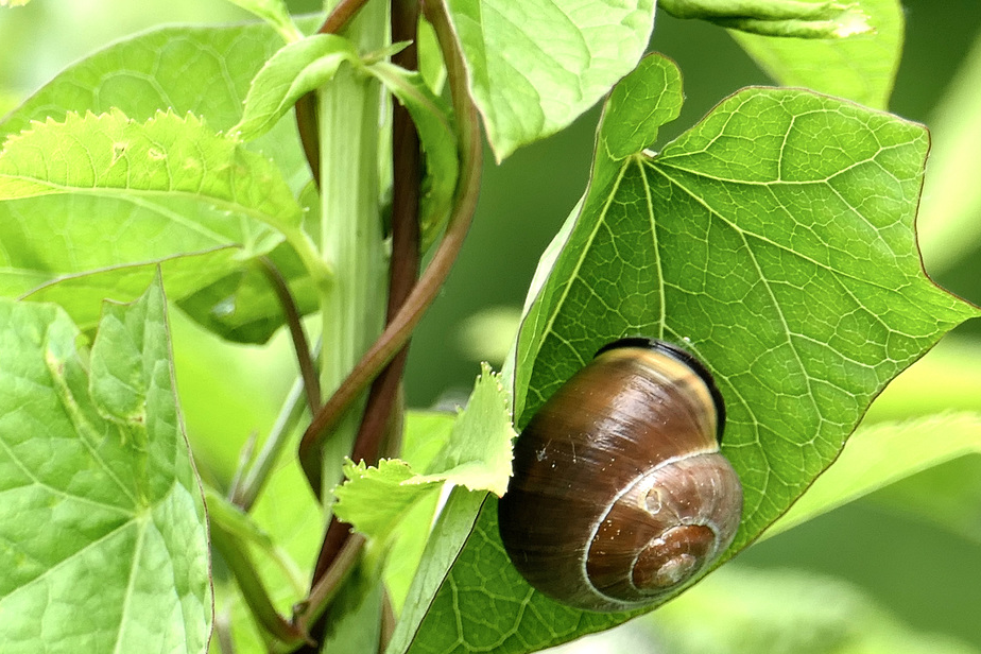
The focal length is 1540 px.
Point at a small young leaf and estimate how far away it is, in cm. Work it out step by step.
Pixel: (451, 465)
Endpoints: (343, 519), (509, 419)
Size in the image = sqrt((509 - 343)^2 + (519 - 419)^2) = 194 px
Physical size ≈ 1.4 cm
Distance = focal length * physical size / size in the image = 1540 * 1.4 / 194 = 11.1 cm
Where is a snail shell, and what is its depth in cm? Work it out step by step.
Pixel: (622, 482)
Endpoints: (568, 603), (678, 349)
Size in the image = sqrt((678 - 568)^2 + (603 - 349)^2) = 277 px
Physical size ≈ 2.2 cm
Distance = focal length * physical size / size in the image = 1540 * 2.2 / 277 = 12.2 cm
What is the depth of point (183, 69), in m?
0.141
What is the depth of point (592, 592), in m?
0.121
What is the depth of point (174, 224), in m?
0.144
